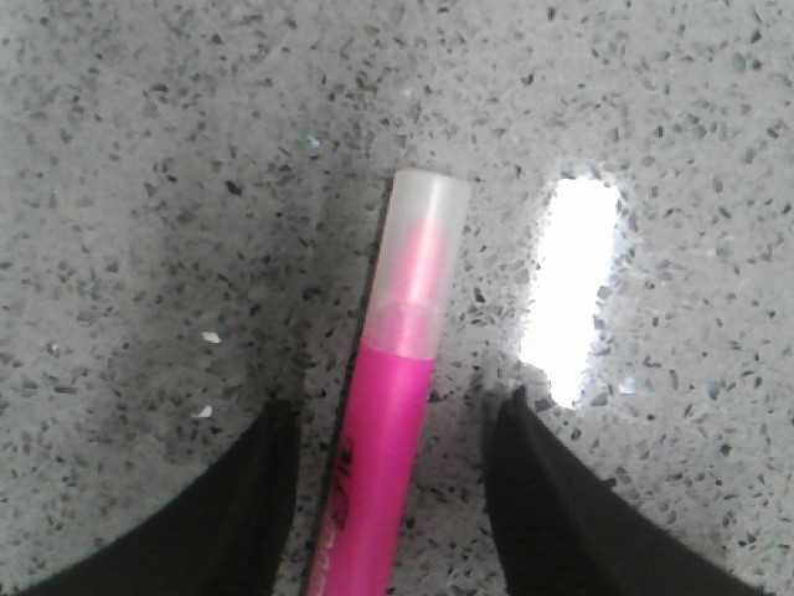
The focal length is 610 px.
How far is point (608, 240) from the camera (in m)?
0.128
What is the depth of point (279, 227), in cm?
13.1
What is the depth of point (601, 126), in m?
0.128
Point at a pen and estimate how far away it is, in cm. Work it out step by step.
Location: (395, 421)
Edges: (351, 380), (427, 396)
Apparent size = sqrt((427 - 351)^2 + (396 - 380)^2) = 78 px
Physical size: about 1.5 cm
Depth = focal length * physical size / apparent size = 610 * 1.5 / 78 = 11.7 cm
